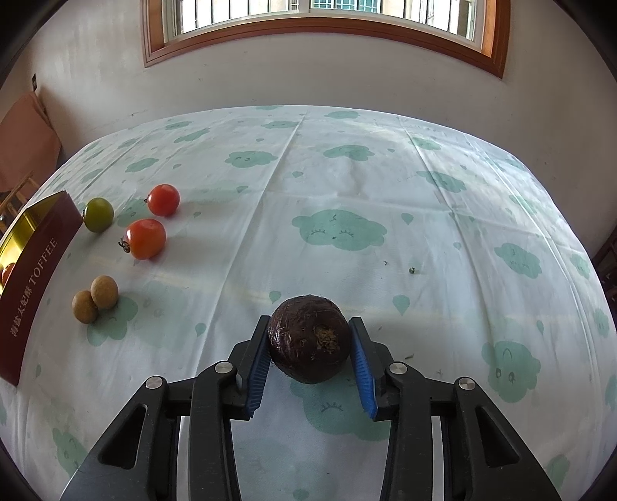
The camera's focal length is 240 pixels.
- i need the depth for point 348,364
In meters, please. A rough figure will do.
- Close to 0.11 meters.
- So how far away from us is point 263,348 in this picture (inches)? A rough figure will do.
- It's roughly 4 inches from the lens.
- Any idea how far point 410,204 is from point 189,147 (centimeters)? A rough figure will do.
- 31 centimeters
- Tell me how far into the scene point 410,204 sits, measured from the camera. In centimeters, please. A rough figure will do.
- Around 20 centimeters.
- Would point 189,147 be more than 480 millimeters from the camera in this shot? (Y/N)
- N
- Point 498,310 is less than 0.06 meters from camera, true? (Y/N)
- N
